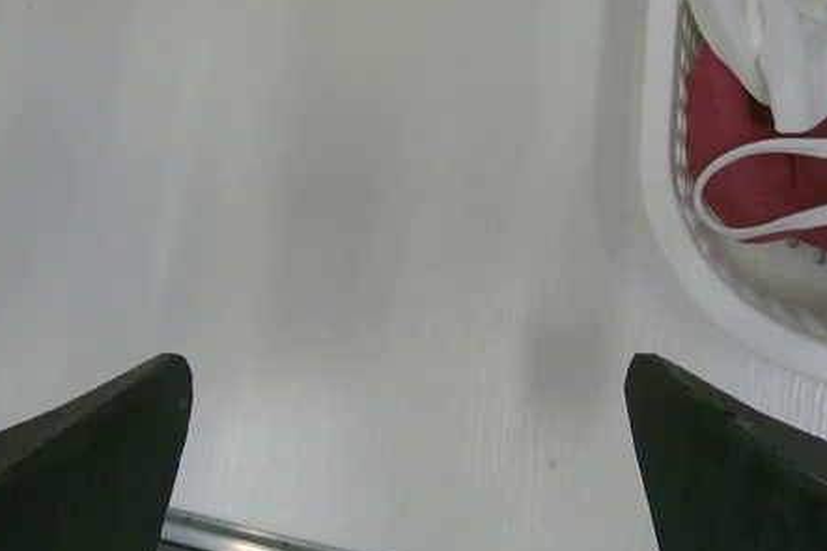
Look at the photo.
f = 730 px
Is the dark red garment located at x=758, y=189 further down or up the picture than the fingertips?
up
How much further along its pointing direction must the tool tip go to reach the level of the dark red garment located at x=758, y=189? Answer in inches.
4.3
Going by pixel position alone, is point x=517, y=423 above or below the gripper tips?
below
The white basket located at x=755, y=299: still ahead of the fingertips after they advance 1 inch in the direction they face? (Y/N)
Y
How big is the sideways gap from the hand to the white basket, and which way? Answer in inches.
4.5 right
